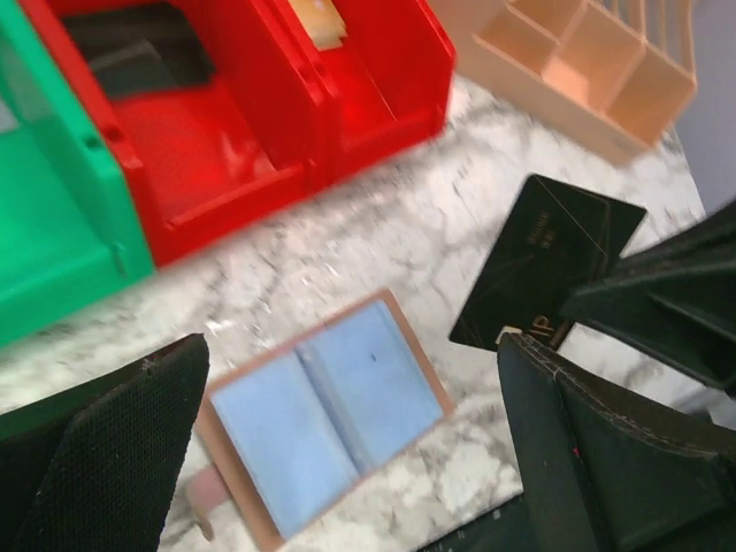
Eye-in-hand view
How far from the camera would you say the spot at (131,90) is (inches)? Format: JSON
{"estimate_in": 12.3}
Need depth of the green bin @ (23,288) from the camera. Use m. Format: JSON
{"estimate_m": 0.227}
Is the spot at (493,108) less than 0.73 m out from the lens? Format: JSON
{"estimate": true}
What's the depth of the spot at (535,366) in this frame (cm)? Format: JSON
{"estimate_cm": 11.8}
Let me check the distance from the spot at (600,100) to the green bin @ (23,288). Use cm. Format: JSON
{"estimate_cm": 51.1}
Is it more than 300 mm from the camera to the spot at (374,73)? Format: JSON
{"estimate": true}
